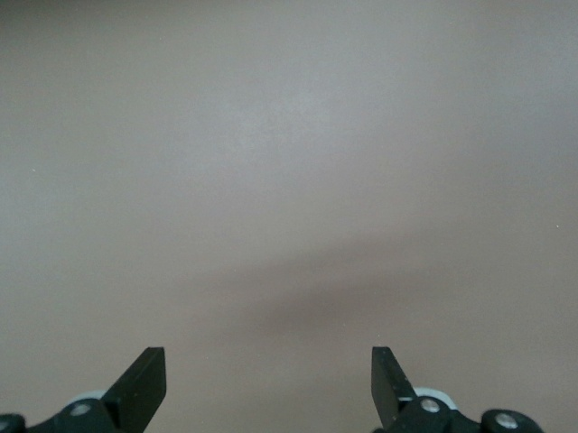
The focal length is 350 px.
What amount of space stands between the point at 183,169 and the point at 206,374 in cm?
34.8

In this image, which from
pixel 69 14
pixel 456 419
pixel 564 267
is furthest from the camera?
pixel 564 267

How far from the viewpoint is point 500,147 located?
0.548m

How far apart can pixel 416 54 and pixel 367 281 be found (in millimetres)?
364

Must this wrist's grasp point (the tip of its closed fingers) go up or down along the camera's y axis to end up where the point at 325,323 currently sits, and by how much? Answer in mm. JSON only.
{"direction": "down", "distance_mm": 109}

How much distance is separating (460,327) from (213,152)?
0.497 m

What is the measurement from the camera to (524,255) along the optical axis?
568 mm

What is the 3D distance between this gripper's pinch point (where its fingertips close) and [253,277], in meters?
0.415

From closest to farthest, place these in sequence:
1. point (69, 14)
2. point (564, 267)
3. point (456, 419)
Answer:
point (456, 419) < point (69, 14) < point (564, 267)

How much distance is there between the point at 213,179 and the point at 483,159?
1.406 ft

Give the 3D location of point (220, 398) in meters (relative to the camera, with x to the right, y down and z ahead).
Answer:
(-0.122, 0.307, 0.599)

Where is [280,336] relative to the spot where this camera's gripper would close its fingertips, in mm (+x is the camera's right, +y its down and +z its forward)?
(-9, 132, 422)

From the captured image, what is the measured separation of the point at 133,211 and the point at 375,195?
15.32 inches

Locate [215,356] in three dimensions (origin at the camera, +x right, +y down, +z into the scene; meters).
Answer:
(-0.129, 0.231, 0.591)

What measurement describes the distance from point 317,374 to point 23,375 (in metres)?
0.503

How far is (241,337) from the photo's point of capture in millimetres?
587

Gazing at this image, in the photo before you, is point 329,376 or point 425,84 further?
point 329,376

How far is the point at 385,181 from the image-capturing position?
0.555 metres

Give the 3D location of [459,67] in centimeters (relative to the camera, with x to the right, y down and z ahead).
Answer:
(25.7, -23.6, 53.3)

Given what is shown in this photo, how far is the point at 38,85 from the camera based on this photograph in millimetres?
538

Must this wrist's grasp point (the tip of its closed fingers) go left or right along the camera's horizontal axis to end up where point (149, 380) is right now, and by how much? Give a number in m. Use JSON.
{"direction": "left", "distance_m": 0.045}

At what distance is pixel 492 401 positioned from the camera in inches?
23.50

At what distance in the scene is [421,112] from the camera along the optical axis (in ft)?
1.777

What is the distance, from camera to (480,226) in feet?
1.847

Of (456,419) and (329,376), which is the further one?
(329,376)

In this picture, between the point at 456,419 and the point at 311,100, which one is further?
the point at 311,100

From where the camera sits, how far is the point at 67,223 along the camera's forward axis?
56.4 centimetres
